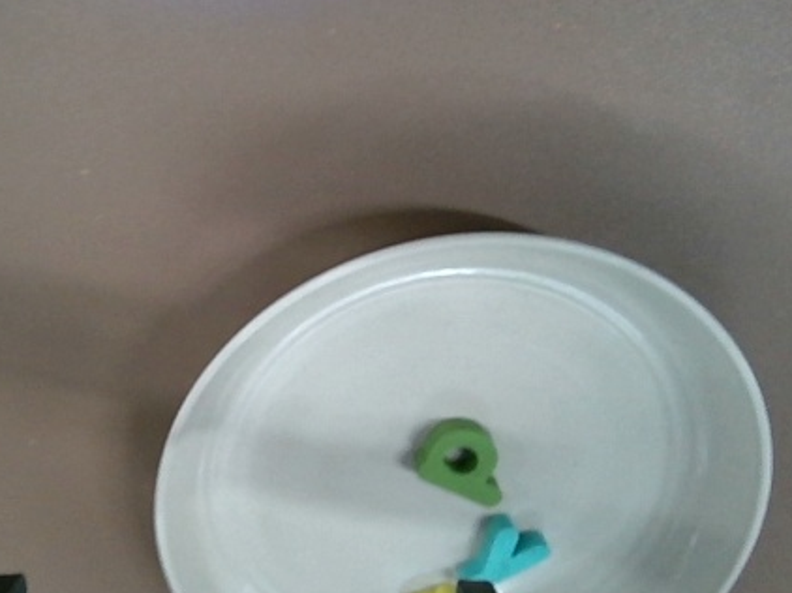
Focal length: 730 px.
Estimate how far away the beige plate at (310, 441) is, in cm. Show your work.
True size ≈ 19.5 cm
Opposite edges: (167, 580), (757, 383)
Size in the image = √((757 - 167)² + (580 - 383)²) = 622 px
Depth = focal length · true size / size in the image = 730 · 19.5 / 622 = 22.9 cm
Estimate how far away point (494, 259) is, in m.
0.209
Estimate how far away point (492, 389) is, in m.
0.238
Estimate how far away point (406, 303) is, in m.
0.222
